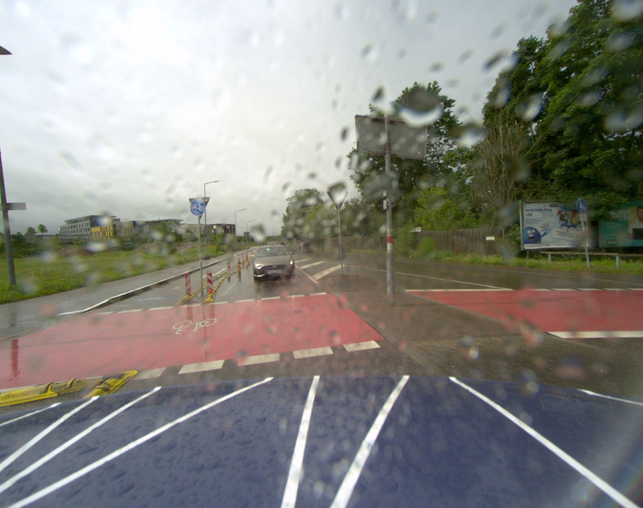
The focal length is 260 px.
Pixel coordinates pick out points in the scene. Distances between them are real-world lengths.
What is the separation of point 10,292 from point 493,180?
22.8 metres

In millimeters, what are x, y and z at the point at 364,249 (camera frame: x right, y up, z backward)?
(5006, 517, -31024)

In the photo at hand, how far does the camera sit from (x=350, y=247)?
115 feet

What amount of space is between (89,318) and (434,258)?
60.1 ft

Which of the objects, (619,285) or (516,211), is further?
(516,211)

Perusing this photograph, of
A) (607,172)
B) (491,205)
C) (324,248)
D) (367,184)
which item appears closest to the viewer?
(607,172)

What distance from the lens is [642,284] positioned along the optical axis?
8703 mm

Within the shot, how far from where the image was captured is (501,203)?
50.6ft

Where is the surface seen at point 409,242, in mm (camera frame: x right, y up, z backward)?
(7187, 923, -21787)

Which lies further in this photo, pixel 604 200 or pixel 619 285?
pixel 604 200

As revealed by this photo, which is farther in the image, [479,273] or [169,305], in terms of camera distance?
[479,273]

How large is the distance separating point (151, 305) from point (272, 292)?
3.60 metres

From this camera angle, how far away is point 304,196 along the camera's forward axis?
57616mm

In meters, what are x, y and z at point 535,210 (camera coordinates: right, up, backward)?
(11.40, 2.34, -14.23)

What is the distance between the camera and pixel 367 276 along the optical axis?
12.1m

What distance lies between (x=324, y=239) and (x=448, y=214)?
29006 millimetres

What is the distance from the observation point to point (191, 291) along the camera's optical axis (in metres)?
8.14

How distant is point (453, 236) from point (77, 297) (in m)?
19.8

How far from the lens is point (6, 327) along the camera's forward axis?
20.0 ft

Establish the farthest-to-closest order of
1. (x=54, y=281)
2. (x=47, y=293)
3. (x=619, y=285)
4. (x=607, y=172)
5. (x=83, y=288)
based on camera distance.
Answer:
(x=607, y=172) > (x=54, y=281) > (x=83, y=288) > (x=47, y=293) > (x=619, y=285)

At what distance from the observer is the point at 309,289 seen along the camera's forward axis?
9008mm

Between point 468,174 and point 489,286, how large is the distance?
370 inches

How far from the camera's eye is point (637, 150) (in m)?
15.4
